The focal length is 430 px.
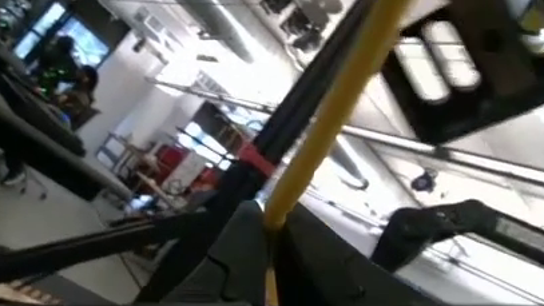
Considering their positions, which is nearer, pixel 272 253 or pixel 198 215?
pixel 272 253

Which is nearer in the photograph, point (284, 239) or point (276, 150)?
point (284, 239)

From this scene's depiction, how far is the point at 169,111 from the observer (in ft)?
14.905

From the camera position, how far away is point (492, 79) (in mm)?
123

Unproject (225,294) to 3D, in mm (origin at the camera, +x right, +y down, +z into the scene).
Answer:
(-7, 20, 60)

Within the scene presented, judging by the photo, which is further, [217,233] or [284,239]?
[217,233]

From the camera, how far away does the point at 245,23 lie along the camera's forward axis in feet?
14.697

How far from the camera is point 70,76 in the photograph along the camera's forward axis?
12.292 ft

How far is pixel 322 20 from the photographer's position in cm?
386.6

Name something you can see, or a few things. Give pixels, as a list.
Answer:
- yellow cord (284, 207)
- red band (249, 158)
- cords (326, 130)

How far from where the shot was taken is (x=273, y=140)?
496 millimetres

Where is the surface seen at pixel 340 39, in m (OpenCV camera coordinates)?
(0.077, -0.131, 0.510)

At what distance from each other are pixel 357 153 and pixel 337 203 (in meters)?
0.548

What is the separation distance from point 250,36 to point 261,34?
12.0 cm

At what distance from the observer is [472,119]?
5.10 inches

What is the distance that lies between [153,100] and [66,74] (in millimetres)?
971

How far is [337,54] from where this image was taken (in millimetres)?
515

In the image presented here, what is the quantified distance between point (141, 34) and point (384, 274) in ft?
15.749
